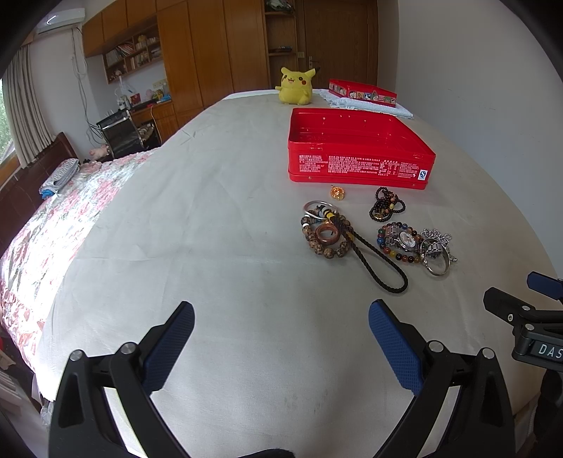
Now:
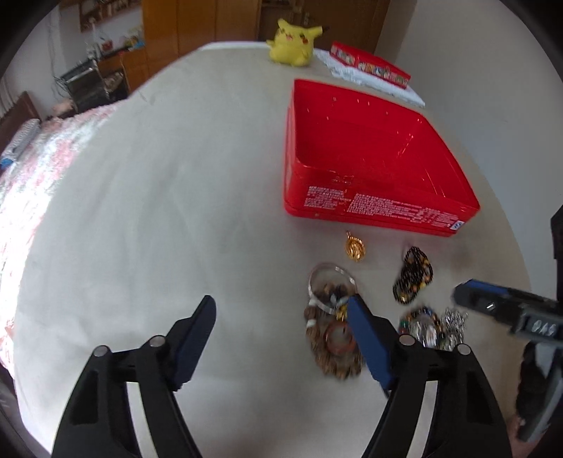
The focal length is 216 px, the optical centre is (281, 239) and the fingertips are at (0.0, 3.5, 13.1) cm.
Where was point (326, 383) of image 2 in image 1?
[319, 263]
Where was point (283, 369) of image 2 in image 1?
[287, 252]
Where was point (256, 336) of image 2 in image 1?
[269, 236]
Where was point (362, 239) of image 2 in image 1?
[343, 188]
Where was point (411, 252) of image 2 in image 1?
[380, 191]
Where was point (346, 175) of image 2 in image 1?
[318, 143]
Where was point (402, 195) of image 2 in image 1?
[362, 152]
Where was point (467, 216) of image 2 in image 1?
[426, 164]
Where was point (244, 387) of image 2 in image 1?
[260, 262]
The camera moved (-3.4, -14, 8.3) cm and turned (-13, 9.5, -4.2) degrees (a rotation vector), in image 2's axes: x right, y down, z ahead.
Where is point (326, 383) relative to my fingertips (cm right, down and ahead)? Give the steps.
Match in image 1: (319, 263)
Lens distortion: too large to triangulate
Estimated depth: about 14.3 cm
Right of the camera: about 3.6 cm
Down from the camera: about 11.6 cm
Offset = (right, down, depth) - fingertips = (3.6, 11.6, 14.3) - (0.0, 3.5, 13.1) = (3.6, 8.1, 1.2) cm
Would the fingertips close on that exact spot? no
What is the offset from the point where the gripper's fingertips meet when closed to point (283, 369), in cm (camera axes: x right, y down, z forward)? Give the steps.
Match in image 1: (287, 252)
Lens distortion: too large to triangulate
Estimated depth: about 14.6 cm
Right of the camera: about 0.1 cm
Down from the camera: about 10.0 cm
Offset = (right, down, depth) - fingertips = (0.1, 10.0, 14.6) - (0.0, 3.5, 13.1) = (0.1, 6.5, 1.5) cm
Would the fingertips close on that exact spot? no
